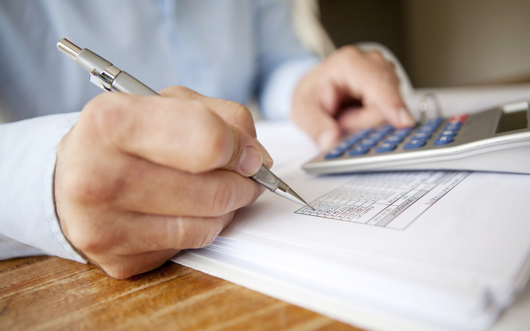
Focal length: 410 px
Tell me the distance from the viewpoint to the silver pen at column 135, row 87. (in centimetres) About 17.8 centimetres.
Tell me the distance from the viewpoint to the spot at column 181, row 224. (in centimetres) About 16.4 centimetres.
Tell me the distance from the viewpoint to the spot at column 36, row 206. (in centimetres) About 17.7 centimetres.
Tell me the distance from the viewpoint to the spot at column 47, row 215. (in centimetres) About 17.6 centimetres.
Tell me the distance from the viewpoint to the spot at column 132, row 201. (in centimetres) About 15.4 centimetres.
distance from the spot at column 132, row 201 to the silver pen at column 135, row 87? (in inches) Roughly 2.1 inches.
